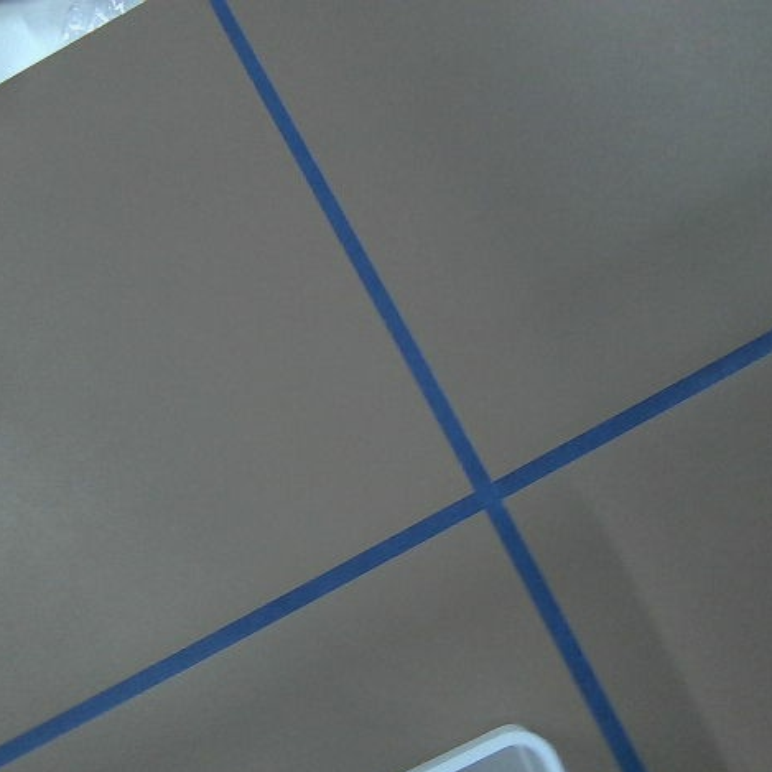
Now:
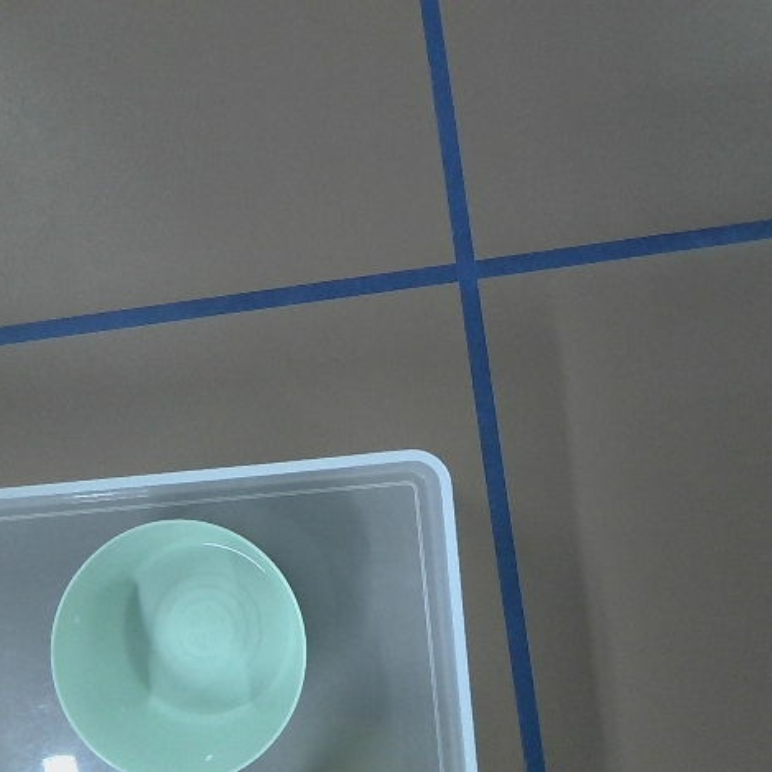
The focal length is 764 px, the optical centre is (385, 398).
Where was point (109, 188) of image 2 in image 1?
[119, 540]
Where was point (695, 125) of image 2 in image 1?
[648, 279]
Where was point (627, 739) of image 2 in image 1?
out of view
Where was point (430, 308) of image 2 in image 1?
[466, 545]
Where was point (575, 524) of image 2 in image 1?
[709, 725]
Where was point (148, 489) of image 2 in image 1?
out of view
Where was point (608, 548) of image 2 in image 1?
[757, 740]
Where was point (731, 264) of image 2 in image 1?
[744, 393]
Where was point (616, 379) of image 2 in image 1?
[683, 550]
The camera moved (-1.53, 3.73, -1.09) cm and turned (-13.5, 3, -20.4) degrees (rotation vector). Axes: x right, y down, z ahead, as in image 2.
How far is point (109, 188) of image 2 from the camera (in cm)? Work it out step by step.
Match in image 1: (119, 540)
Lens distortion: small
Without the rotation = (119, 540) rotated by (13.5, -3, 20.4) degrees = (73, 253)
Disparity in y = 253 - 188 = 65 px
Pixels from centre = 253 - 398 = -145 px
Depth = (focal length * move down - pixels from centre * move ahead) / disparity = (764 * 3.73 - (-145) * (-1.09)) / 65 = (2849.72 - 158.05) / 65 = 2691.67 / 65 = 41.4 cm
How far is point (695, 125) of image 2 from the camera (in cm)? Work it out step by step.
Match in image 1: (648, 279)
Lens distortion: small
Without the rotation = (648, 279) rotated by (13.5, -3, 20.4) degrees = (675, 191)
Disparity in y = 191 - 125 = 66 px
Pixels from centre = 191 - 398 = -207 px
Depth = (focal length * move down - pixels from centre * move ahead) / disparity = (764 * 3.73 - (-207) * (-1.09)) / 66 = (2849.72 - 225.63) / 66 = 2624.09 / 66 = 39.8 cm
